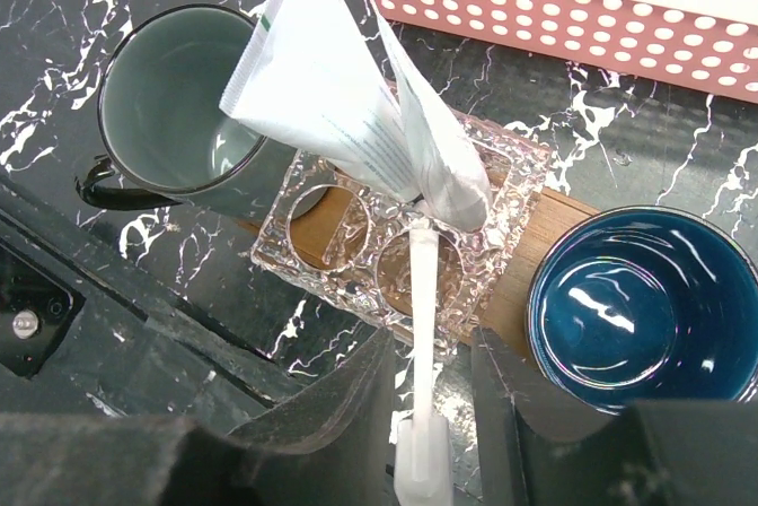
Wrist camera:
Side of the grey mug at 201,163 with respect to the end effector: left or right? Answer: left
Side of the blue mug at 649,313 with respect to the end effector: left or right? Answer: right
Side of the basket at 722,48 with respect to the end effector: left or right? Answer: right
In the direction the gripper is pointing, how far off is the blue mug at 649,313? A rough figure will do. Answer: That'd be 3 in.
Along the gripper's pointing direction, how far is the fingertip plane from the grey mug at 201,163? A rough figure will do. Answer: 6 in forward.
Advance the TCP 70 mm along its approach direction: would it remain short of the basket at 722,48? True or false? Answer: true
